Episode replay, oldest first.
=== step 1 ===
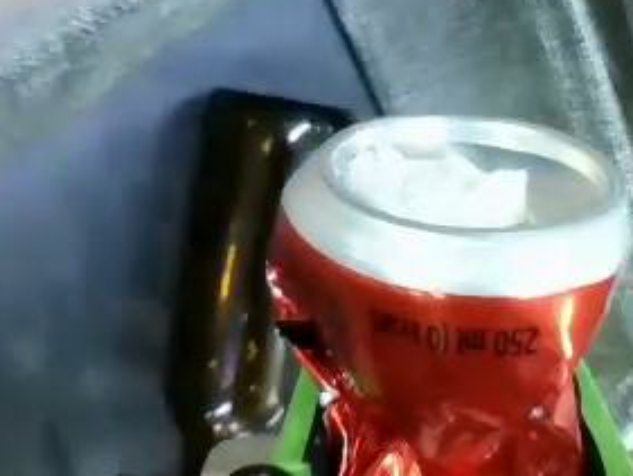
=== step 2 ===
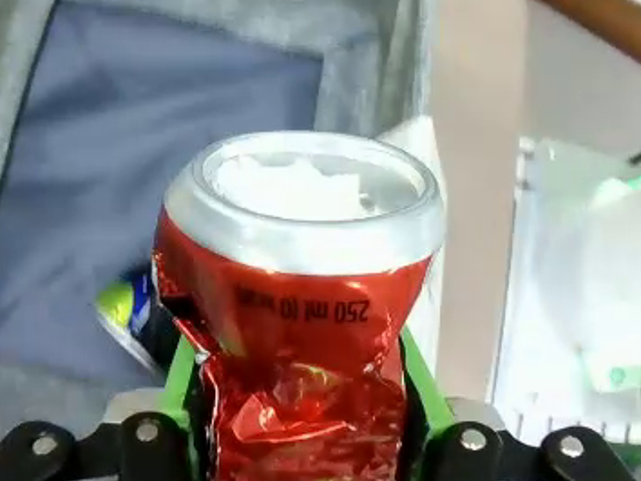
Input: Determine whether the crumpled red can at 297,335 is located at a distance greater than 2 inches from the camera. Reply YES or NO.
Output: YES
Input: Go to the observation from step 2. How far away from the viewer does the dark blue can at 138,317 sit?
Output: Judging by eye, the dark blue can at 138,317 is 11.1 inches from the camera.
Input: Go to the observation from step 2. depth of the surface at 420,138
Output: The distance from the camera to the surface at 420,138 is 11.7 inches.
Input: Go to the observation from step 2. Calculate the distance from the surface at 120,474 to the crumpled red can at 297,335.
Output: The estimated distance from the crumpled red can at 297,335 to the surface at 120,474 is 1.5 inches.
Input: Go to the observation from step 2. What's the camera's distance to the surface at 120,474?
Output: The surface at 120,474 appears at a camera distance of 3.8 inches.
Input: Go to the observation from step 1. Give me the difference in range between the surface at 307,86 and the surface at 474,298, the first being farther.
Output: The depth of the surface at 307,86 minus the depth of the surface at 474,298 comes out to 7.8 inches.
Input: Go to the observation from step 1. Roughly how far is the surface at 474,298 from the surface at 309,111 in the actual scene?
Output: Measured point to point, the surface at 474,298 and the surface at 309,111 are 7.4 inches apart.
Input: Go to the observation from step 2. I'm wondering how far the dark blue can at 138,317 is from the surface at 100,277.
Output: As the crow flies, the surface at 100,277 to the dark blue can at 138,317 is 2.4 inches.
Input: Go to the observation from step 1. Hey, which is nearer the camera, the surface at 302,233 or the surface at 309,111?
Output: In the comparison between the surface at 302,233 and the surface at 309,111, the closer to the camera is the surface at 302,233.
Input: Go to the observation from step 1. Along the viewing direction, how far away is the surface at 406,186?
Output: The z-distance from the camera to the surface at 406,186 is 4.8 inches.
